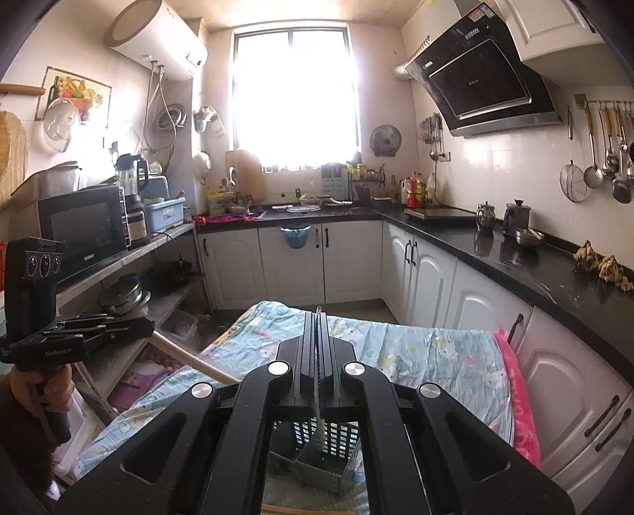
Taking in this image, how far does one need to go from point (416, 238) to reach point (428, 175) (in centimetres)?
101.6

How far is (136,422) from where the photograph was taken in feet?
1.037

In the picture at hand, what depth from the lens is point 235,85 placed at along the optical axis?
1747 millimetres

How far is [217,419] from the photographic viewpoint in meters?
0.061

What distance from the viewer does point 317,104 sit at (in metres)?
1.868

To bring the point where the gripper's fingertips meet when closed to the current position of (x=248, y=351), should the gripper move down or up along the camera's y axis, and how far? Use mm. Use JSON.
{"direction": "down", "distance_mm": 200}

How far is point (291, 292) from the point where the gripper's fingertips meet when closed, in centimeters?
159.1

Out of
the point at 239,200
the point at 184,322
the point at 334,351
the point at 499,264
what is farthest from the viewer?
the point at 239,200

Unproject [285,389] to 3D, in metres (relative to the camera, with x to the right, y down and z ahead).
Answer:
(-0.010, 0.043, 0.073)

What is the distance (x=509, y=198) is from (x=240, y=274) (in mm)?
1752

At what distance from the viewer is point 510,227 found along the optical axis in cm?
84.8

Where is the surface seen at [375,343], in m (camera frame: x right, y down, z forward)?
(0.154, 0.212, 0.583)

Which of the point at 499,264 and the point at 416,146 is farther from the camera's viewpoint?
the point at 416,146

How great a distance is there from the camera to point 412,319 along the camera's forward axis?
4.092 ft

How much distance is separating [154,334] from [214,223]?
1.458 meters

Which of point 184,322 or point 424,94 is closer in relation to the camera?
point 184,322

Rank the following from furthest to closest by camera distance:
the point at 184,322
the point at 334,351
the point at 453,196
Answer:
the point at 453,196, the point at 184,322, the point at 334,351

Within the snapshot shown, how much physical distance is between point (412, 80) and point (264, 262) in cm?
210.9

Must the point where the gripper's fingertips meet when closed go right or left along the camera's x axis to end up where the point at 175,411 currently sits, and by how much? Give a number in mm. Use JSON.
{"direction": "left", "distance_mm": 42}

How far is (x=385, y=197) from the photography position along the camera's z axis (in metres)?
1.892

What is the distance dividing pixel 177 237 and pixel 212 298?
1.689 ft

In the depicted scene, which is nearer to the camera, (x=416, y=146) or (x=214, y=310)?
(x=214, y=310)

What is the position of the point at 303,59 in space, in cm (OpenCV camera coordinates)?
(-10.8, -191.1, 173.4)

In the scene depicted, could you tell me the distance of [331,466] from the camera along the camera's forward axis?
0.283 metres

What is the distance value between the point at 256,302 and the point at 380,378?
67.37 inches

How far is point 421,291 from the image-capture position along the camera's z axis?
3.691 ft

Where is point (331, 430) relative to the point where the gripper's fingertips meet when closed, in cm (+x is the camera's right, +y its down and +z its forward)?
(2.2, 19.5, 14.2)
